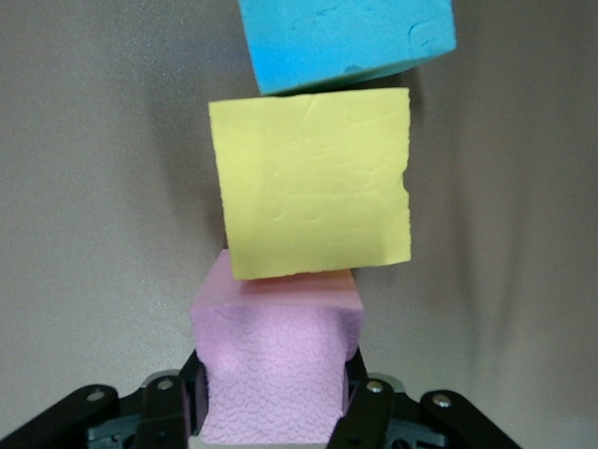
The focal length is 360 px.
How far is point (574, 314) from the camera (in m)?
0.217
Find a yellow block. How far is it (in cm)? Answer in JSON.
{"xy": [313, 183], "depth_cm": 11.8}
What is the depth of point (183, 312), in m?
0.186
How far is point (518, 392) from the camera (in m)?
0.228
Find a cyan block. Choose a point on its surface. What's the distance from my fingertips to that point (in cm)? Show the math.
Where the fingertips would meet: at (279, 365), depth ~ 16.4 cm
Cyan block: at (346, 38), depth ~ 10.8 cm
Forward = object depth - fingertip depth = 10.8 - 16.4 = -5.6 cm
Right of the fingertips ~ 2.4 cm
Down from the fingertips ~ -11.9 cm
Straight-line distance = sqrt(forward**2 + right**2 + down**2) = sqrt((-5.6)**2 + 2.4**2 + (-11.9)**2) = 13.4 cm
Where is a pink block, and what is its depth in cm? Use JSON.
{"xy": [276, 354], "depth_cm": 12.7}
